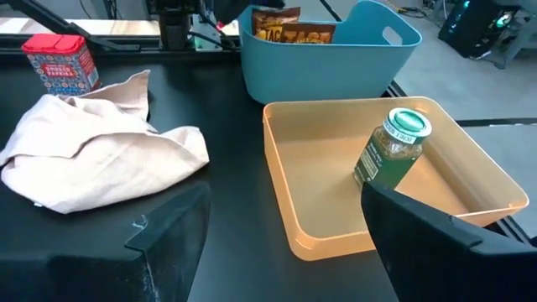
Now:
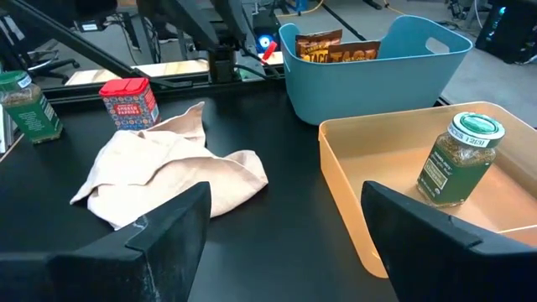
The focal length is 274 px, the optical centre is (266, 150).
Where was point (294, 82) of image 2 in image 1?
[247, 59]
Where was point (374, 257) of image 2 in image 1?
[299, 241]
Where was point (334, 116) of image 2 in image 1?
[282, 98]
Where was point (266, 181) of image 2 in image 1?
[206, 160]
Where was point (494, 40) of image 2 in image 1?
[455, 33]
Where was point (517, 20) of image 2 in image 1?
[476, 16]
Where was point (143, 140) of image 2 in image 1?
[73, 108]
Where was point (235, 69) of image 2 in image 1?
[189, 36]
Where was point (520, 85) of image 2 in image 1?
[470, 79]
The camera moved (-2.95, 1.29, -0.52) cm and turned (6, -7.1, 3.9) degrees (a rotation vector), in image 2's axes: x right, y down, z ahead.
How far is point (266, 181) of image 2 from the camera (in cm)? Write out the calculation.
Match in image 1: (206, 160)
Lens distortion: small
Corrected for the turn = (206, 160) rotated by (-6, 7.1, -3.9) degrees = (242, 191)
Shift in x = 242 − 266 = -24 px
Pixels from centre = 242 − 266 = -24 px
Depth = (focal length × move right − pixels from centre × move ahead) / shift = (274 × (-2.95) − (-24) × (-0.52)) / (-24) = (-808.3 − 12.48) / (-24) = -820.78 / (-24) = 34.2 cm
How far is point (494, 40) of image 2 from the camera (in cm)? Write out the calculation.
Match in image 1: (455, 33)
Lens distortion: small
Corrected for the turn = (455, 33) rotated by (-6, 7.1, -3.9) degrees = (492, 42)
Shift in x = 492 − 494 = -2 px, too small to triangulate
Estimated depth ≈ 265.4 cm
